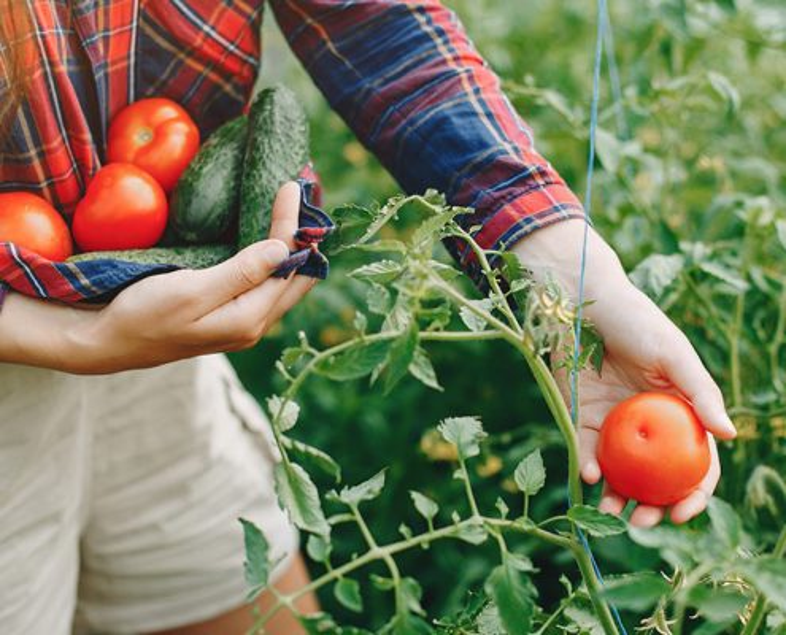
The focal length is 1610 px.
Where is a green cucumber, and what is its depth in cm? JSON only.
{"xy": [164, 256], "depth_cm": 110.0}
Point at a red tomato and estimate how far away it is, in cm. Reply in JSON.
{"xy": [653, 448], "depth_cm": 95.7}
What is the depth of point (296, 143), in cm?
116.2
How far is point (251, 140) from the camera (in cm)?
115.5
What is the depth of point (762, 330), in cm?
136.3
